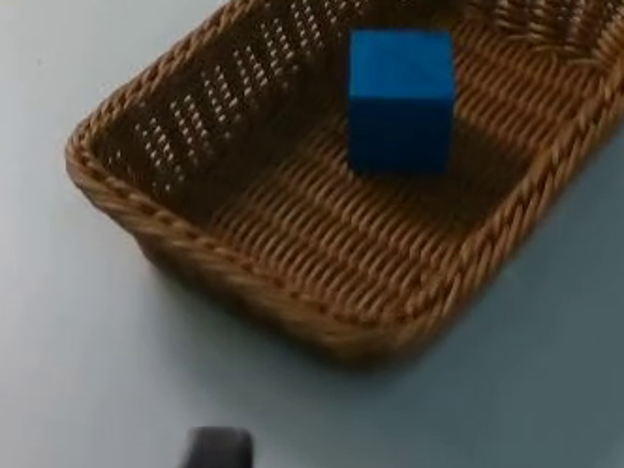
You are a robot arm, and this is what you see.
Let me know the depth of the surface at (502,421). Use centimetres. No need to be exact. about 49 centimetres
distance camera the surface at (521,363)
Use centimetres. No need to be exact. about 51 centimetres
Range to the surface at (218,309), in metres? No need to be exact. about 0.53 metres
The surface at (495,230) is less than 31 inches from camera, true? yes
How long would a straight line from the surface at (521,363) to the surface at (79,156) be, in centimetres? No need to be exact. about 21 centimetres
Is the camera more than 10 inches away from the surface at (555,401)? yes
